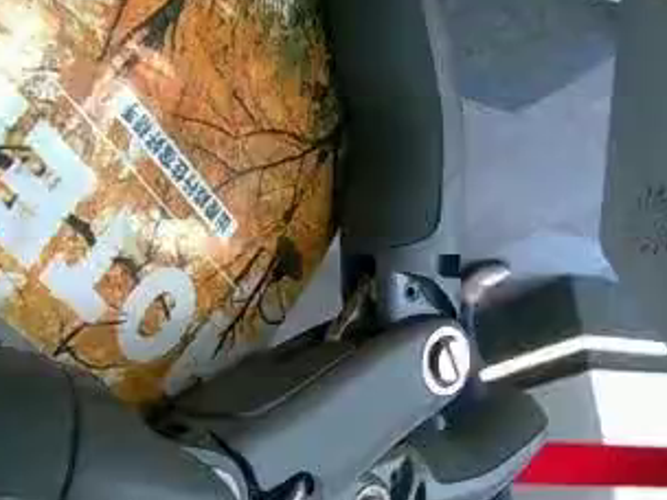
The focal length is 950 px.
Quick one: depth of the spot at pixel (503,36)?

~1.68 m

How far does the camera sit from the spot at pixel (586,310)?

~2.99 m

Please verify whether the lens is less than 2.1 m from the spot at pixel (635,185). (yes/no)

yes

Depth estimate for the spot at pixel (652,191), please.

~1.23 m

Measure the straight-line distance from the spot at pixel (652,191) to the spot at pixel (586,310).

~1.82 m

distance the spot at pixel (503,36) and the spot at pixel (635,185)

~0.53 m

